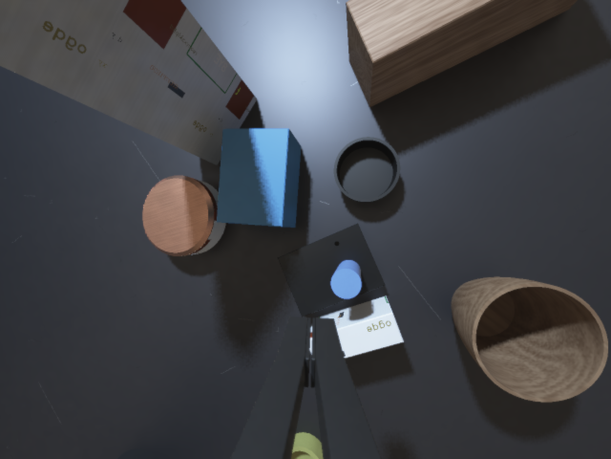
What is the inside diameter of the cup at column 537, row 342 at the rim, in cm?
7 centimeters.
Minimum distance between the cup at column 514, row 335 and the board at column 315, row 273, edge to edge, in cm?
6 centimeters.
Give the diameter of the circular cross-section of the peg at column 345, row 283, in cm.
2 centimeters.
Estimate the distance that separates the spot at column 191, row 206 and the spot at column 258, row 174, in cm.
8 centimeters.
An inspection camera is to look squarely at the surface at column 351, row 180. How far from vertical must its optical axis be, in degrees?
0°.
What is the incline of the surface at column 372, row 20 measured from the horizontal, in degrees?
0°.
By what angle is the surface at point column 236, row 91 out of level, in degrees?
90°.
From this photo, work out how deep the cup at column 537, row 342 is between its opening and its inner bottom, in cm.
7 centimeters.
